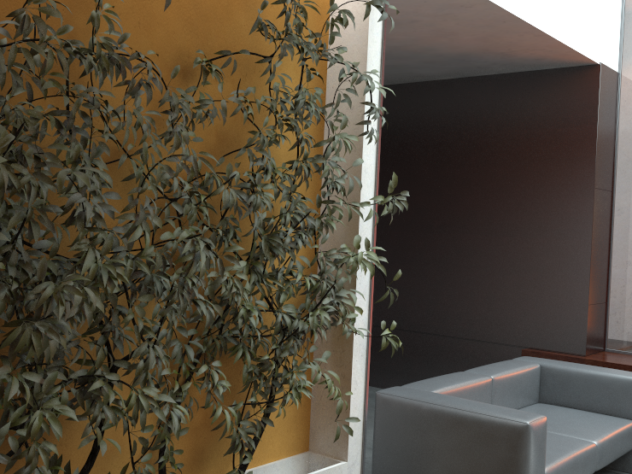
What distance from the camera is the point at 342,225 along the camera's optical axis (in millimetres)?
3782

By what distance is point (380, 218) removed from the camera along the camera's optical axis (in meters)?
7.51

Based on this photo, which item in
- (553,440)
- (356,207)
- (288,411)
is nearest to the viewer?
(356,207)

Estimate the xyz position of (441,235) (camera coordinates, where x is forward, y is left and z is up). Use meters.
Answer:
(7.06, -1.17, 0.02)

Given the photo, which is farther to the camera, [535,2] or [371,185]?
[535,2]

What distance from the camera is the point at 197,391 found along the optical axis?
10.8ft

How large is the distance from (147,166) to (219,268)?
503 mm

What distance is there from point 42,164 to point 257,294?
146cm

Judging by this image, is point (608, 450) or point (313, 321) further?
point (608, 450)

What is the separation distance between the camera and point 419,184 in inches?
284

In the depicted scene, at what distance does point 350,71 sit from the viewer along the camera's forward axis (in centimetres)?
377

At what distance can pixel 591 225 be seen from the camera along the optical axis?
20.2 feet

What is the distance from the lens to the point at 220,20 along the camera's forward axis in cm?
329

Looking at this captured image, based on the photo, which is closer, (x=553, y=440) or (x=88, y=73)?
(x=88, y=73)

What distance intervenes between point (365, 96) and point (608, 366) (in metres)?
3.51

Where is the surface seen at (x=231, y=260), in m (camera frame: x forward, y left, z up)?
(2.68, 0.30, -0.08)

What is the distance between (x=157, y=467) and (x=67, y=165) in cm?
136

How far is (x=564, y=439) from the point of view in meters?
4.38

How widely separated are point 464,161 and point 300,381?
13.5 feet

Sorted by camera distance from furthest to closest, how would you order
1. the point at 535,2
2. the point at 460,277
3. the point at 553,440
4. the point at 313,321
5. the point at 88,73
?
the point at 460,277, the point at 535,2, the point at 553,440, the point at 313,321, the point at 88,73

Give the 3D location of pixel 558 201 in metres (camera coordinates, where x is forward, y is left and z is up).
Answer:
(6.35, -2.04, 0.30)

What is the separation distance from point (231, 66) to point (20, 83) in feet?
3.96

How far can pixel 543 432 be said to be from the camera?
374cm
